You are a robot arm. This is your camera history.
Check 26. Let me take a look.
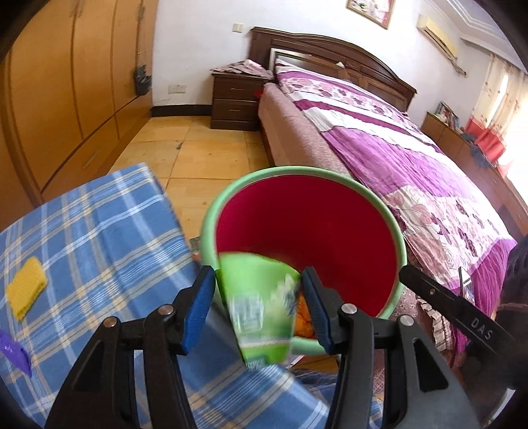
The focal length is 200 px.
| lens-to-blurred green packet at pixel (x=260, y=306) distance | 9.1 centimeters |
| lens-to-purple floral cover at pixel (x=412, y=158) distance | 77.5 centimeters |
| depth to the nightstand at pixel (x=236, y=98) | 145.6 centimeters |
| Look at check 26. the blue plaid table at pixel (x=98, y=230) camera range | 19.1 centimeters |
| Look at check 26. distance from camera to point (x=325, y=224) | 33.0 centimeters |
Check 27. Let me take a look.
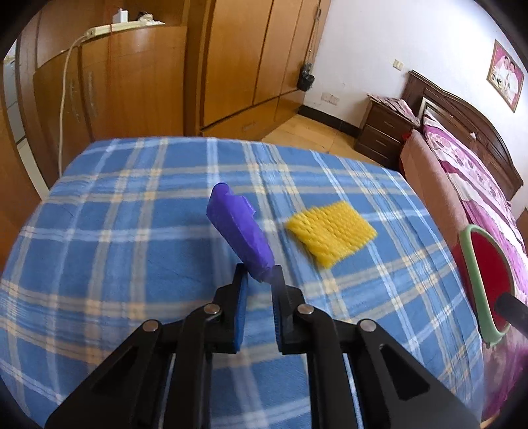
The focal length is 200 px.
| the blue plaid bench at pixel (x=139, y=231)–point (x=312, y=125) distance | 203.0 centimeters |
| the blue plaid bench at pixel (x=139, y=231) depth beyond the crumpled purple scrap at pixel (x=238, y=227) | 3.8 centimeters |
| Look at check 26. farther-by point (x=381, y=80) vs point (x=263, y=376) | 146.8 centimeters |
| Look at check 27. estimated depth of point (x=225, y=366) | 10.2 centimeters |
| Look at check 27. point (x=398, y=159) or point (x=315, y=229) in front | Point (x=315, y=229) |
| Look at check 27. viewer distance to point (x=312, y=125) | 183.7 centimeters |
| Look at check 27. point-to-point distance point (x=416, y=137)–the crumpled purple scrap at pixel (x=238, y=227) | 174.5 centimeters |
